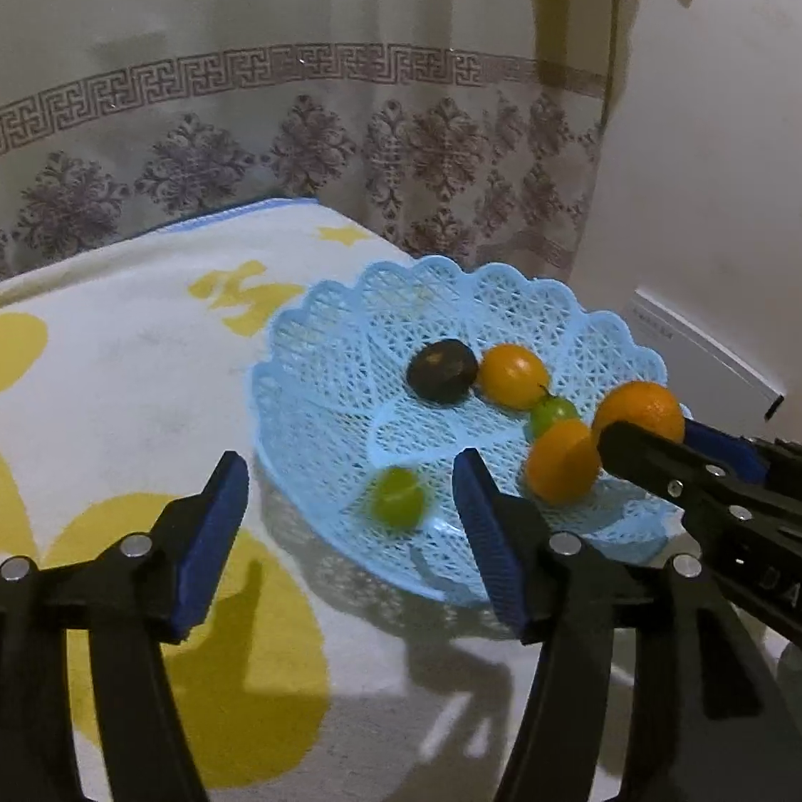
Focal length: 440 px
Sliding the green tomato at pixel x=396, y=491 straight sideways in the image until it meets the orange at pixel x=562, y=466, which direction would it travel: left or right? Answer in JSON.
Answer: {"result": "right"}
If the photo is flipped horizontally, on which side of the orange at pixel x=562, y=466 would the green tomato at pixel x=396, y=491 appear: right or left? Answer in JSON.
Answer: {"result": "right"}
